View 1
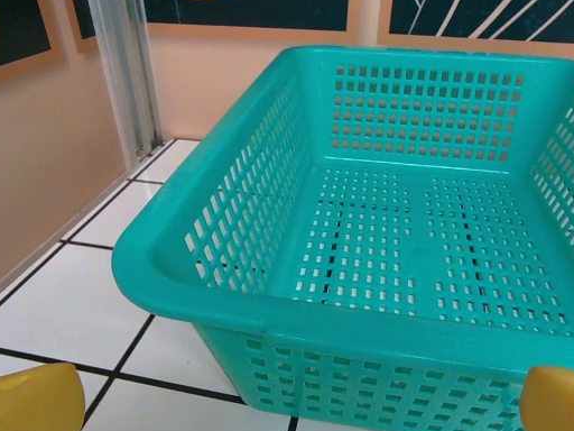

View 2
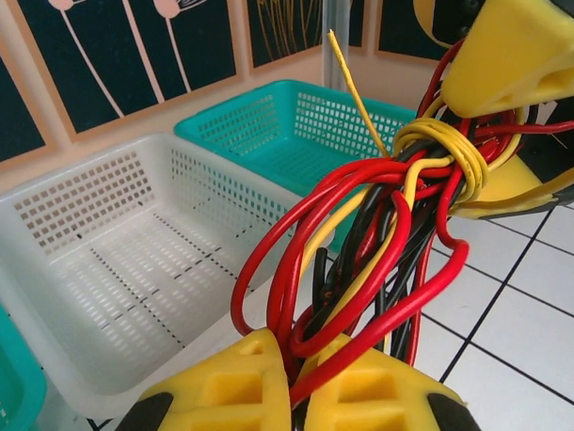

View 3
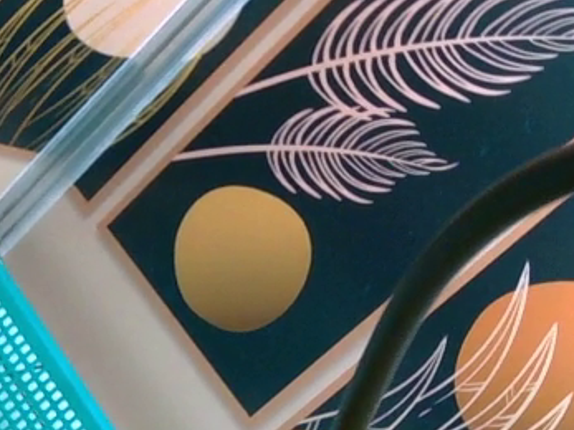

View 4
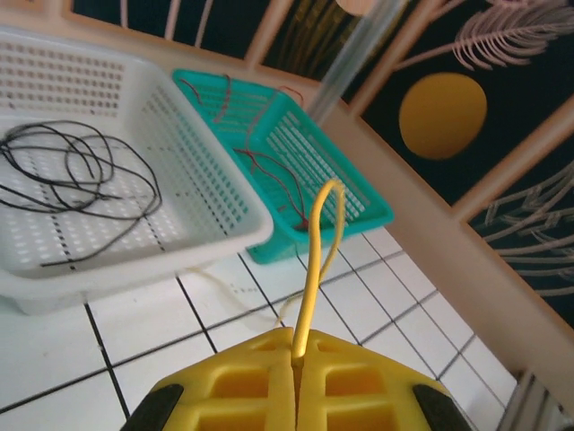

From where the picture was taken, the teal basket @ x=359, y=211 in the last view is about 61.0 cm away.
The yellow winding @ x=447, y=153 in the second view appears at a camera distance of 12.8 cm.
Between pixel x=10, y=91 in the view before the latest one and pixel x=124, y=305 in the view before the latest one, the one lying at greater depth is pixel x=124, y=305 in the view before the latest one.
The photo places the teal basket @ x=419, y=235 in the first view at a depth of 33.2 cm.
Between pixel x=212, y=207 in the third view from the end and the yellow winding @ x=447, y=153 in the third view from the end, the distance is 41.6 cm.
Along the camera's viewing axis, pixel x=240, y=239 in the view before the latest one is 79.9 cm out.
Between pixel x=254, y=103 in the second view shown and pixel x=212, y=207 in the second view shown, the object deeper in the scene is pixel x=254, y=103 in the second view shown.
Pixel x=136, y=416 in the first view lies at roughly 21.5 cm from the camera.
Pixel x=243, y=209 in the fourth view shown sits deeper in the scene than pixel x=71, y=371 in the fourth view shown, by 12.0 cm.
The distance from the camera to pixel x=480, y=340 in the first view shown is 12.0 cm.
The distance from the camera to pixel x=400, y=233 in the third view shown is 73.6 cm.
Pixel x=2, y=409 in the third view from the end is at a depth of 33.8 cm.
